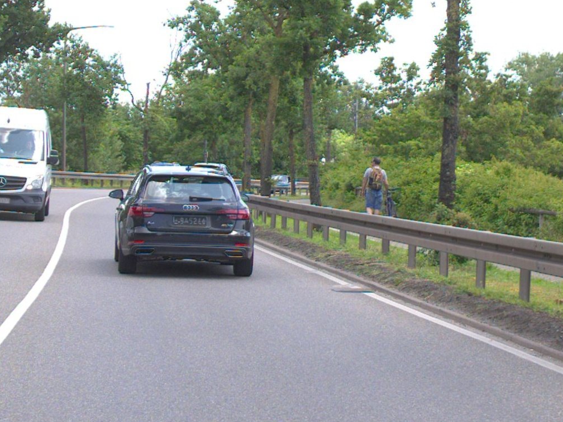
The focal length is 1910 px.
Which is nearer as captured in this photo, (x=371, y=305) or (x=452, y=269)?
(x=371, y=305)

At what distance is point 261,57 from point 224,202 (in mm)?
37560

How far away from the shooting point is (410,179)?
51.5m

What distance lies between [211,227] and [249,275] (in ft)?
4.20

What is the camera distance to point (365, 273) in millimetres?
25533

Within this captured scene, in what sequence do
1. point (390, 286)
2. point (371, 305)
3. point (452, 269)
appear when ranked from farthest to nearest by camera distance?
point (452, 269), point (390, 286), point (371, 305)

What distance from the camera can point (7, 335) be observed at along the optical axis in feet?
52.2

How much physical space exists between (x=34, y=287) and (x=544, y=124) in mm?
36228

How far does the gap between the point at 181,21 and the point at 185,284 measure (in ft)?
161

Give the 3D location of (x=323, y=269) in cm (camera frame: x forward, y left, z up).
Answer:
(2676, -59, -81)

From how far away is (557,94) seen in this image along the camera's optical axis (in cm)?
6807

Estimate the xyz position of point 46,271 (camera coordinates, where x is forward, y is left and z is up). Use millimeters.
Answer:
(24581, 3019, -765)

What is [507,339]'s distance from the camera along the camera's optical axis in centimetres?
1668

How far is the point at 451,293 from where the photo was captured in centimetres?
2075

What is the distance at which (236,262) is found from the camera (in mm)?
24568

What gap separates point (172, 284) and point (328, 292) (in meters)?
2.06

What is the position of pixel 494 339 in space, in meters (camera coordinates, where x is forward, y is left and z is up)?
(16.69, -1.85, -1.11)

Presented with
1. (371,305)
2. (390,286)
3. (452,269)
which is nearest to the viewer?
(371,305)

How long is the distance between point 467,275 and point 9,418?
13.2 m

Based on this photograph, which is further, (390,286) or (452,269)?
(452,269)

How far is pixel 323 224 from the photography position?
35.4 metres

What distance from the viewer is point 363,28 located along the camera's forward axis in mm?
38423
